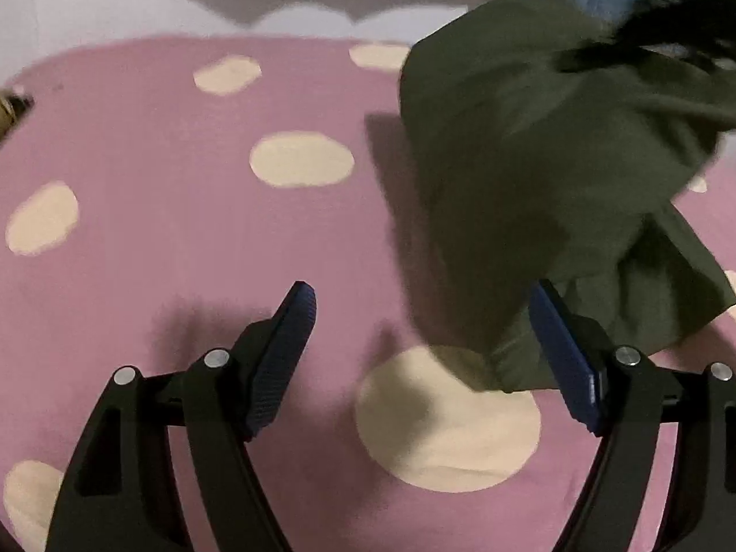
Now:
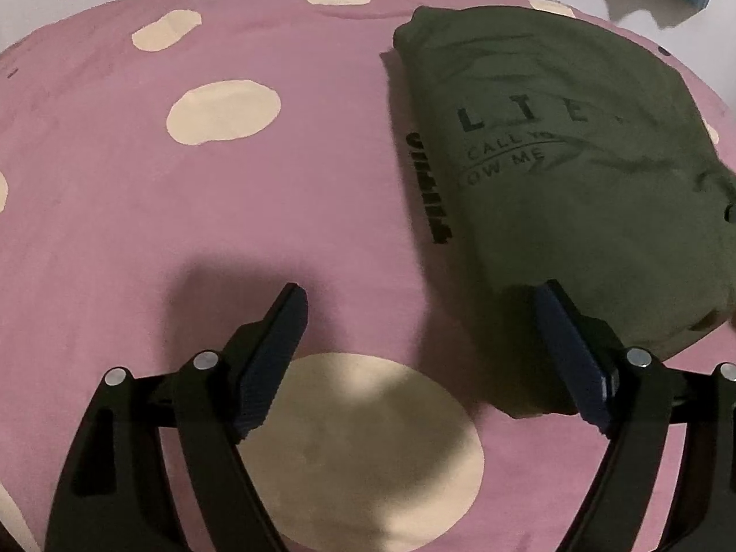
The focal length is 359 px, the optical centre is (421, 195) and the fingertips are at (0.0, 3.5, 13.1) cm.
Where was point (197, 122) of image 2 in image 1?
[279, 167]
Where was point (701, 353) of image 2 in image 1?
[682, 355]
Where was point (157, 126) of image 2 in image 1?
[239, 167]
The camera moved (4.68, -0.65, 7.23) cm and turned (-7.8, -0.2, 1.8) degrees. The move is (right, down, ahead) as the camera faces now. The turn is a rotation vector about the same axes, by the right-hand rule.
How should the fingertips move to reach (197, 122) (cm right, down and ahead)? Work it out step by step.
In image 1: (279, 167)
Lens distortion: too large to triangulate
Estimated depth ≈ 24.1 cm
Right of the camera ≈ -17.9 cm
Down from the camera ≈ -5.8 cm
Offset = (right, down, depth) − fingertips = (-17.9, -5.8, 24.1) − (0.0, 3.5, 13.1) = (-17.9, -9.3, 11.0) cm
Between the fingers? no
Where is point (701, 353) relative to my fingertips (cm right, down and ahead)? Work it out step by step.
In image 1: (682, 355)
Lens distortion: too large to triangulate
Estimated depth ≈ 17.0 cm
Right of the camera ≈ 19.1 cm
Down from the camera ≈ 10.8 cm
Offset = (right, down, depth) − fingertips = (19.1, 10.8, 17.0) − (0.0, 3.5, 13.1) = (19.1, 7.3, 3.9) cm
Between the fingers? no
